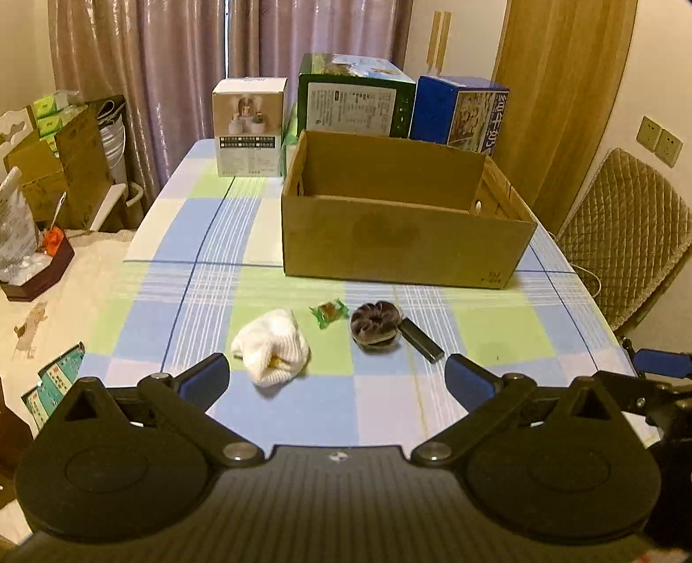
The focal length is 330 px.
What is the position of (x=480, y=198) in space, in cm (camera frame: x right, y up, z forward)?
(25.1, 15.4, 56.9)

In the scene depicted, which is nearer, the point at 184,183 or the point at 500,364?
the point at 500,364

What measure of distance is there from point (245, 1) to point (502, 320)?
153.0cm

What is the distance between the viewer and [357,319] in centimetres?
38.7

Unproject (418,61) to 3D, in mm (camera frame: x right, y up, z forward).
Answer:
(304, 904, 1124)

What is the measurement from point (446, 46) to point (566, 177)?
0.61 metres

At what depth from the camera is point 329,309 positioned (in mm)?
410

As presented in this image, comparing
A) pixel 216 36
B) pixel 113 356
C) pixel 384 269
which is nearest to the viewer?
pixel 113 356

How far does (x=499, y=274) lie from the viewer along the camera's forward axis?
1.498ft

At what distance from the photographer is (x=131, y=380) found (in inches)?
12.22

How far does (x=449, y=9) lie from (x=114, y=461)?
1.29 meters

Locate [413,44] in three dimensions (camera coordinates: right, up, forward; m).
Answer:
(0.299, 1.018, 1.140)

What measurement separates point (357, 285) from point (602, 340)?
42.5 centimetres

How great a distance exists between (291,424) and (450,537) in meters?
0.30

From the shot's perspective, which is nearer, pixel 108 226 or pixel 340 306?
pixel 340 306

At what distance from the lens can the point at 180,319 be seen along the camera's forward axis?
0.38m

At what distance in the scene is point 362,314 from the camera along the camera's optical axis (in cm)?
38.6

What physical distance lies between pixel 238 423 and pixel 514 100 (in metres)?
0.95

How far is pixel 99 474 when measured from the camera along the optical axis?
0.04 m

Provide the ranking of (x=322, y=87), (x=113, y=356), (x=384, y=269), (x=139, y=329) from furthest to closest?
(x=322, y=87) → (x=384, y=269) → (x=139, y=329) → (x=113, y=356)

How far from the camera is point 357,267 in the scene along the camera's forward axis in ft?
1.46

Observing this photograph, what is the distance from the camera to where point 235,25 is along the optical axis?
1.06 metres
